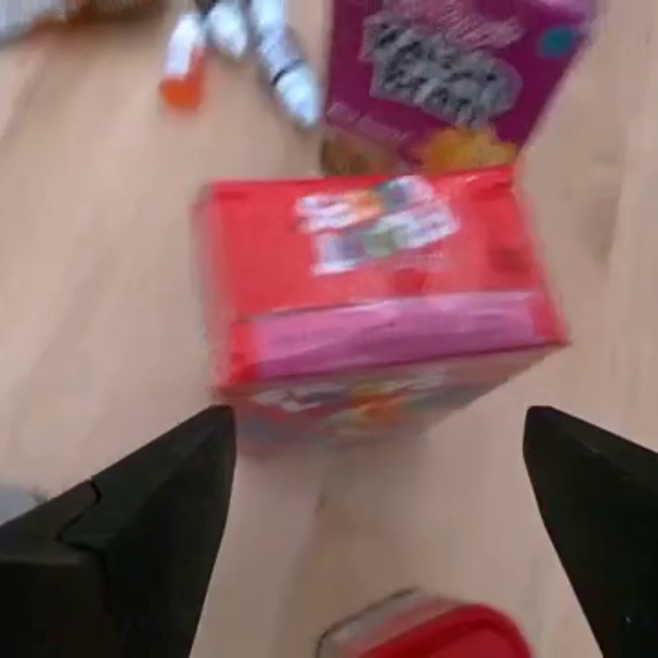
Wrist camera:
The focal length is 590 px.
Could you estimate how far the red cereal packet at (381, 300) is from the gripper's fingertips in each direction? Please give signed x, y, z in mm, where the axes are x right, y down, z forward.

-1, -25, 3

